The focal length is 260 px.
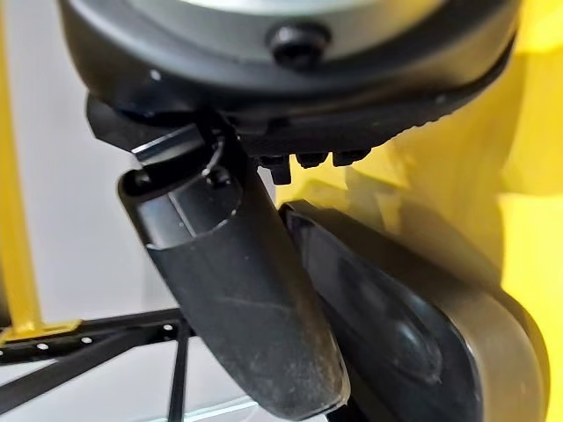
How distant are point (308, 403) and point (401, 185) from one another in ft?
0.473

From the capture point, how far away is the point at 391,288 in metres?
0.129

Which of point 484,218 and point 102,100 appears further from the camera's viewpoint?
point 484,218

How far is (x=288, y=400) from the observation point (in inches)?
2.82

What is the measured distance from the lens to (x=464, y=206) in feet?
0.465

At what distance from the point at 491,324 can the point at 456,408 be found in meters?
0.039

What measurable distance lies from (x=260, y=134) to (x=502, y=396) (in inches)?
4.85

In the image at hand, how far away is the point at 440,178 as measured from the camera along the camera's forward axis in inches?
6.00

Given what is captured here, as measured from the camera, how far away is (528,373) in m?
0.101

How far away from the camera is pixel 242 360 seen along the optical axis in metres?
0.066

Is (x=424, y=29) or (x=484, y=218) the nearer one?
(x=424, y=29)

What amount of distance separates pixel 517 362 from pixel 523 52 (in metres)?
0.124

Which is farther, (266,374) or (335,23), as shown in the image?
(266,374)

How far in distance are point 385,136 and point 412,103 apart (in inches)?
0.72

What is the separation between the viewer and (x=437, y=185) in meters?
0.154

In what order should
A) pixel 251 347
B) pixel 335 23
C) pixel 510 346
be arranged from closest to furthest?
pixel 335 23
pixel 251 347
pixel 510 346

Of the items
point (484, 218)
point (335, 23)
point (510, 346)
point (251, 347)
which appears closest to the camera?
point (335, 23)

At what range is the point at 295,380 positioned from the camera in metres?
0.070

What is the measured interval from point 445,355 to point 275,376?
7.8 centimetres

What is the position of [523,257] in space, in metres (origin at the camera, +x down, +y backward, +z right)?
(0.016, -0.118, 0.106)

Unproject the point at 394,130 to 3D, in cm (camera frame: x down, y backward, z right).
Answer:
(-2.4, -7.1, 3.0)

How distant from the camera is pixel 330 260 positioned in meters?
0.183

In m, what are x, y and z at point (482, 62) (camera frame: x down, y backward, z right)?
(-0.032, -0.055, 0.041)
